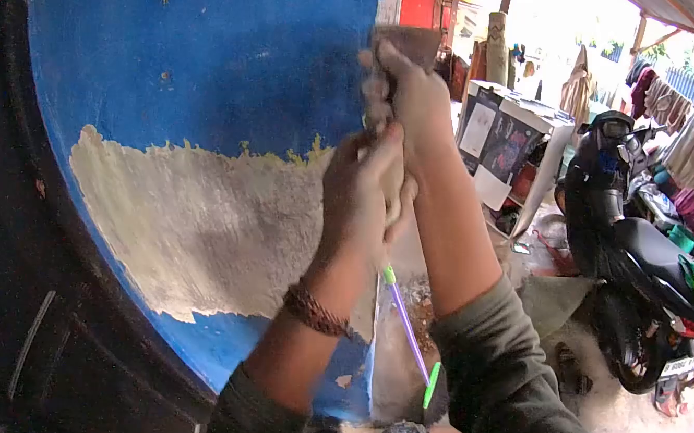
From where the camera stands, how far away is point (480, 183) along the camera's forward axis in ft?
6.60

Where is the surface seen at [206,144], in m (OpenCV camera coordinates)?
(-0.190, -0.098, 0.396)

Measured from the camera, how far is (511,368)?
0.740ft

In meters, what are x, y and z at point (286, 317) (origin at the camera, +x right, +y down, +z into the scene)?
(-0.048, 0.075, 0.234)

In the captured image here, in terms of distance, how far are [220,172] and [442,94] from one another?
31.2 cm

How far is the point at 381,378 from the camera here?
1391 mm

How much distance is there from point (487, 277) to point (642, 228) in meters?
1.57

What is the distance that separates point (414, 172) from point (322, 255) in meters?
0.10

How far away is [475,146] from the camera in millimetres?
2002

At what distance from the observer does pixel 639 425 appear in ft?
2.83

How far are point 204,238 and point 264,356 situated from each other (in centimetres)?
33.2

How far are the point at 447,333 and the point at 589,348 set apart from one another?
1663 millimetres

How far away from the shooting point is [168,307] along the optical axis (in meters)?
0.68

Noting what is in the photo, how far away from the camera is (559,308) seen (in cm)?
139.6

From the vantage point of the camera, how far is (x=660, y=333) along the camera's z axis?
779 millimetres

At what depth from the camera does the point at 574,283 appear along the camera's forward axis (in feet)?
4.45

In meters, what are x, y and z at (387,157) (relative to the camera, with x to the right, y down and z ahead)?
(0.030, -0.046, 0.244)
